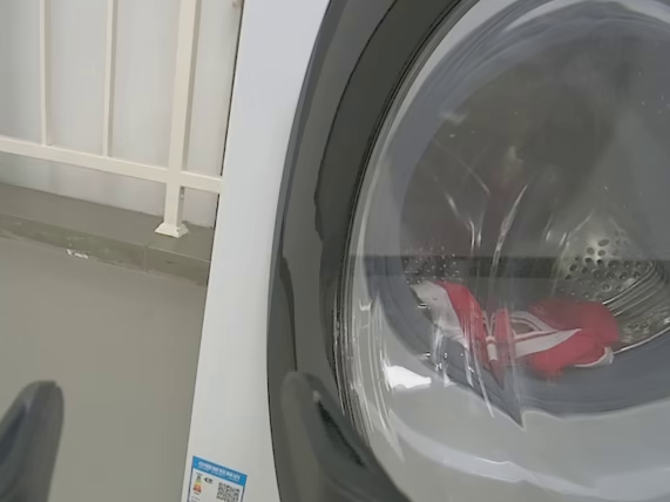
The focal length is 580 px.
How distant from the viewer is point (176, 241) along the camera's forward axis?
3.816 ft

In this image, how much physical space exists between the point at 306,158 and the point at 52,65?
0.903 metres

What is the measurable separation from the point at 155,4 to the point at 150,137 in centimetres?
24.2

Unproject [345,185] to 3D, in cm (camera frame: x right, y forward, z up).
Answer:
(0.5, 42.7, 4.5)

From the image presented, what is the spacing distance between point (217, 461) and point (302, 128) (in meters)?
0.334

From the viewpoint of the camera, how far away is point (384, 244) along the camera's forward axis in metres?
0.458

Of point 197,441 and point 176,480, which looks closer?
point 197,441

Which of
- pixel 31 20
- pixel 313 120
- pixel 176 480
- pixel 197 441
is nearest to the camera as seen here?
pixel 313 120

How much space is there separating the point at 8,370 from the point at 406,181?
642mm

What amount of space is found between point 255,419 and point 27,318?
1.861 feet

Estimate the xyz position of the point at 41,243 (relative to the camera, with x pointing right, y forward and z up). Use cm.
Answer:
(-61.9, 113.4, 2.0)

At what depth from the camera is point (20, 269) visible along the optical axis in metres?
1.024

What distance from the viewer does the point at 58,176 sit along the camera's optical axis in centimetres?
122.2

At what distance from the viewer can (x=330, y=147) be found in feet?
1.354

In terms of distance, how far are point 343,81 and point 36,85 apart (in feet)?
3.119

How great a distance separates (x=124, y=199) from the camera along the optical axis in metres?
1.231

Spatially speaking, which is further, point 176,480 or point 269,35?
point 176,480

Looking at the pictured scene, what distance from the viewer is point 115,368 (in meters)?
0.822

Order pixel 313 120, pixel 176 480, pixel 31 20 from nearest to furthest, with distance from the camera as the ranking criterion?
pixel 313 120 → pixel 176 480 → pixel 31 20

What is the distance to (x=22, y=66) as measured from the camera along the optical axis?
1080 mm

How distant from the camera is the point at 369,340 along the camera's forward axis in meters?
0.470

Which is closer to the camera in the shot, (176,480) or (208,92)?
(176,480)

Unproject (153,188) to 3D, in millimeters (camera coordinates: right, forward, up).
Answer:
(-390, 1212, 138)
